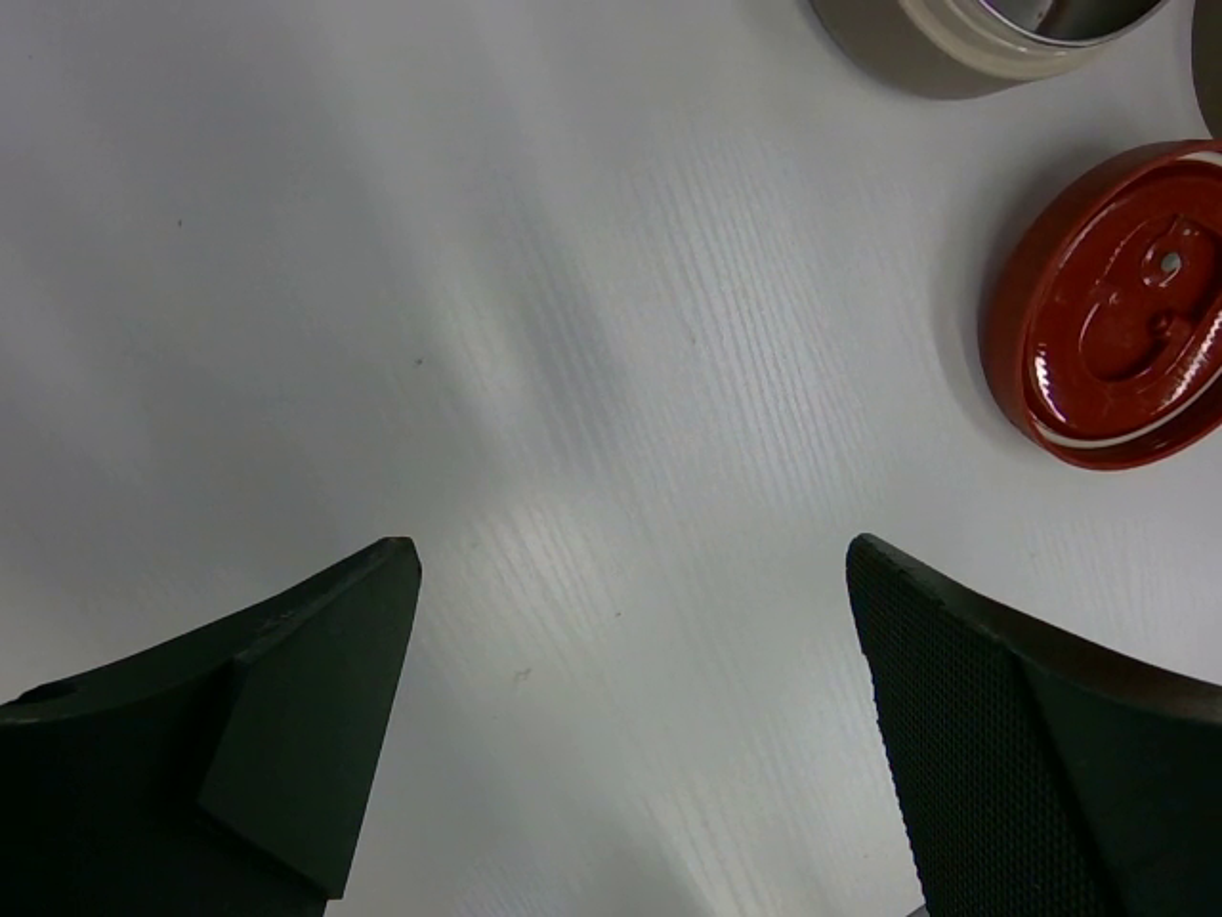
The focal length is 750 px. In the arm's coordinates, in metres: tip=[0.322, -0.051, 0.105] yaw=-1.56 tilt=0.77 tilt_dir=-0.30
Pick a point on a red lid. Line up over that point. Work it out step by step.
Red lid: pixel (1104, 316)
Going straight down, the gripper lands at: (547, 479)
Error right in the image: about 0.203 m
Error up in the image: about 0.052 m
Image right, in the arm's axes = (cos(yaw), sin(yaw)) = (cos(-1.56), sin(-1.56)) = (0.011, -1.000)
Image up, in the arm's axes = (-sin(yaw), cos(yaw)) = (1.000, 0.011)
Move = error right * image right + error up * image up = 0.203 * (0.011, -1.000) + 0.052 * (1.000, 0.011) = (0.054, -0.202) m
New position = tip + move = (0.322, -0.051) + (0.054, -0.202) = (0.376, -0.253) m
Distance to move = sqrt(0.054^2 + (-0.202)^2) = 0.209 m
Lined up before the move (within 0.02 m)? 0.209 >= 0.02, so no
